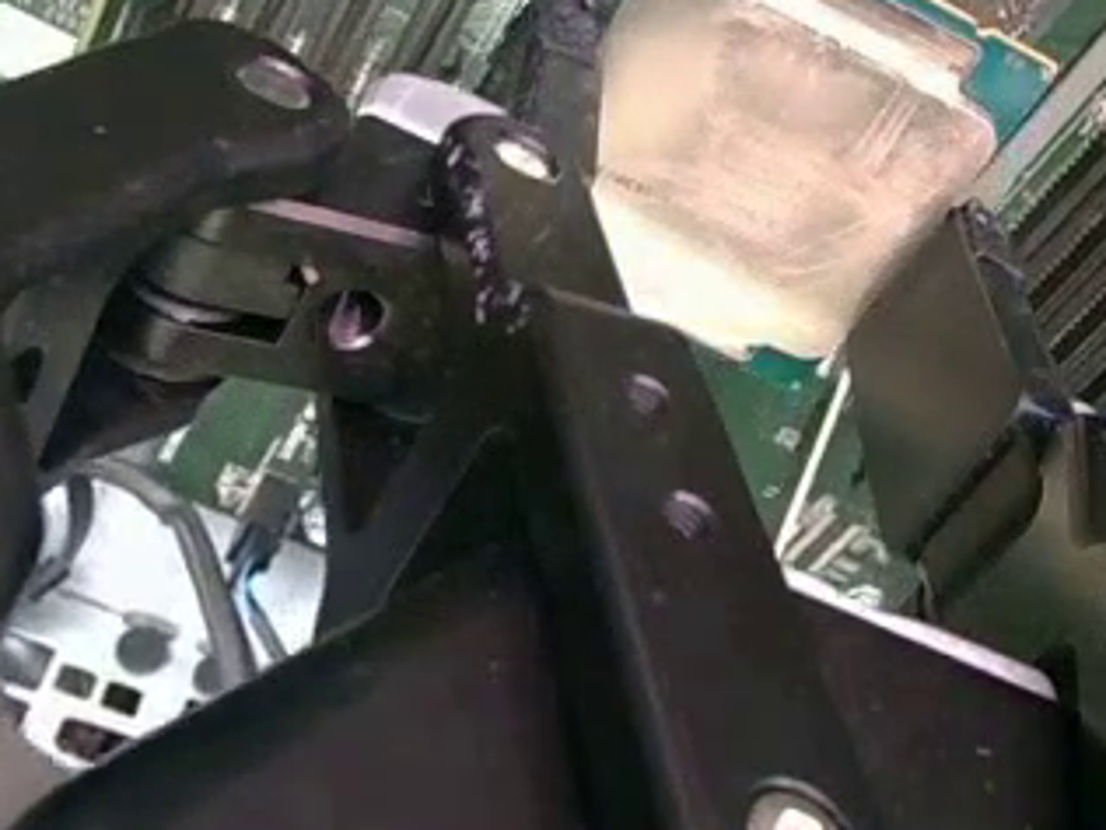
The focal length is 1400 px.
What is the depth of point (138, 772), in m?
0.059
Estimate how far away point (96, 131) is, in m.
0.090
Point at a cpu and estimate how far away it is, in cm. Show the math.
Pixel: (792, 120)
Endpoints: (600, 54), (922, 225)
Size in the image = √((922 − 600)² + (225 − 54)²) = 365 px
Real size ≈ 4.0 cm
Distance = focal length × real size / size in the image = 1400 × 4.0 / 365 = 15.3 cm
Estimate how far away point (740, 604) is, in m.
0.075
